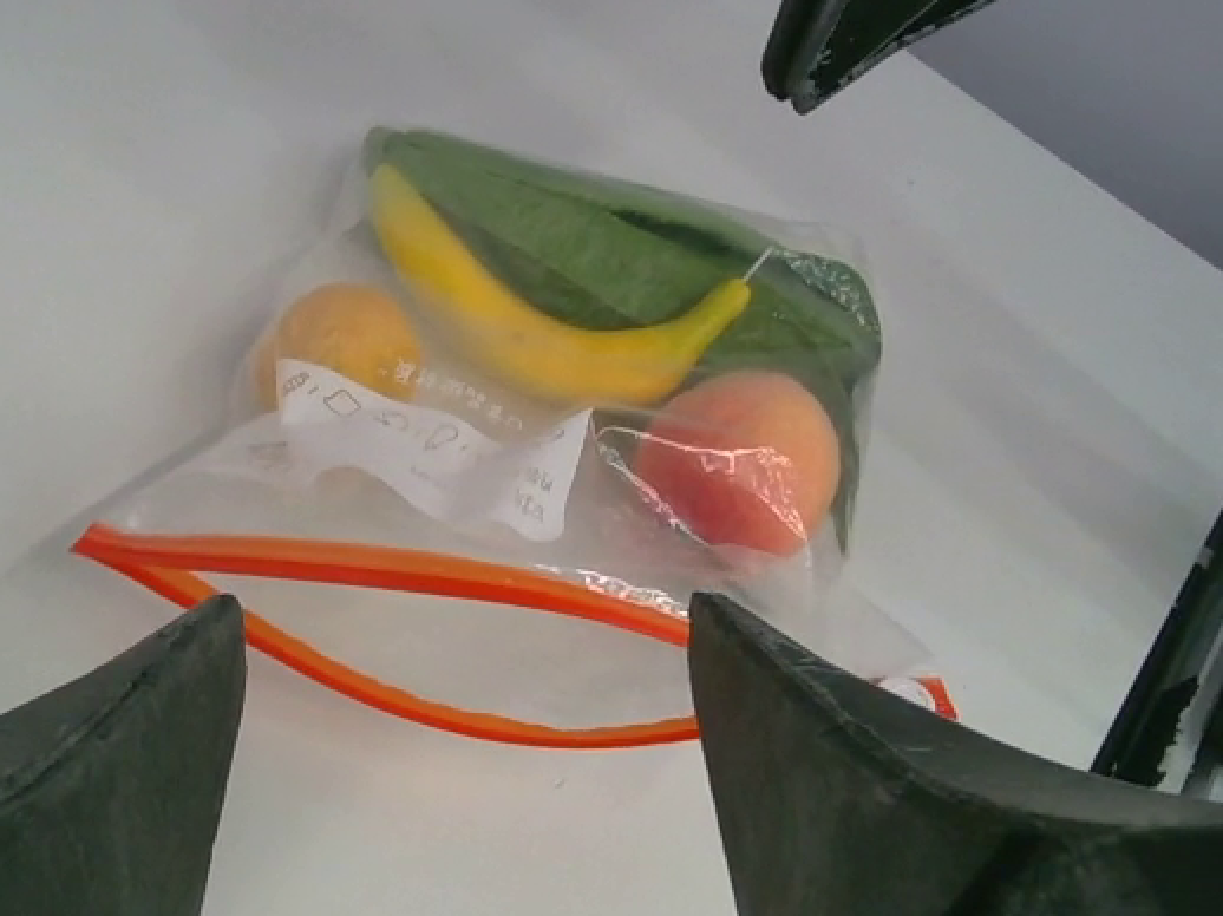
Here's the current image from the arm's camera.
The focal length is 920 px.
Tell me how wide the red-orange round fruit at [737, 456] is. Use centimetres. It measures about 6.6 centimetres.
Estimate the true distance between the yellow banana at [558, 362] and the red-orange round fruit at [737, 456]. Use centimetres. Roughly 8.2 centimetres in a straight line.
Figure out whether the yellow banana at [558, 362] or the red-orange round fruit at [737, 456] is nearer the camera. Closer: the red-orange round fruit
